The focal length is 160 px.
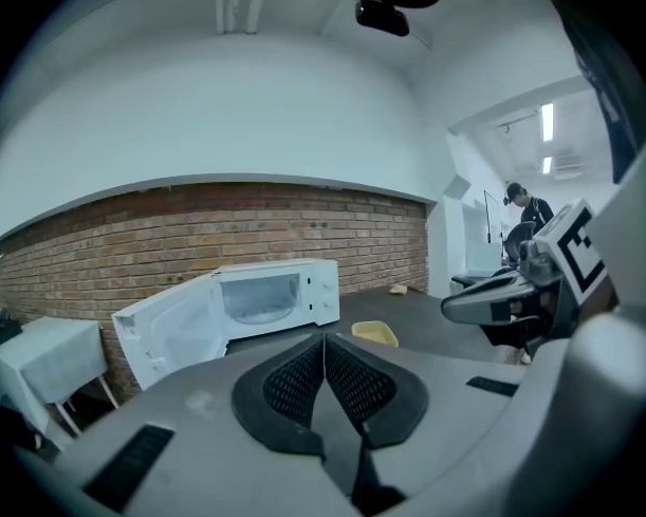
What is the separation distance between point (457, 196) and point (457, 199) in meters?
0.053

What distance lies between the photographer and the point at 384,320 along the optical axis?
1.941 feet

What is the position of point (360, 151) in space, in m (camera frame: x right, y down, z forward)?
(0.221, -0.631, 0.828)

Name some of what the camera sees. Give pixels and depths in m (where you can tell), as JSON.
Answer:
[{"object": "microwave", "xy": [287, 294], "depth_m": 0.666}, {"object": "container", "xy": [375, 332], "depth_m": 0.493}, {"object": "person", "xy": [529, 209]}]

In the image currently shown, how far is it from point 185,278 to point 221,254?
0.219 metres

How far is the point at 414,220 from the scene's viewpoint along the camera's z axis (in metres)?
1.231

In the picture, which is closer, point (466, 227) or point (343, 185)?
point (343, 185)

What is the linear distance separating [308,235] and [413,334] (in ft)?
2.215

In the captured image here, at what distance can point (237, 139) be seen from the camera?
56.8 cm

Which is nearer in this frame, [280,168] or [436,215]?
[280,168]

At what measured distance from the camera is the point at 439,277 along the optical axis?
123.9 cm

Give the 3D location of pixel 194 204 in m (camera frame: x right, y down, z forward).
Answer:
(-0.622, -0.260, 0.622)

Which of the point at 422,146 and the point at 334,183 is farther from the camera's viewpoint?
the point at 422,146

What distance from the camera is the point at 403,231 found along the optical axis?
1170 mm

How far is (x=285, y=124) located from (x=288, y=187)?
333 mm

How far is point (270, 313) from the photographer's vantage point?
597 mm

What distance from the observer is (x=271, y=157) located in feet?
2.091

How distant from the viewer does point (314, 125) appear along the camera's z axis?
2.324 feet
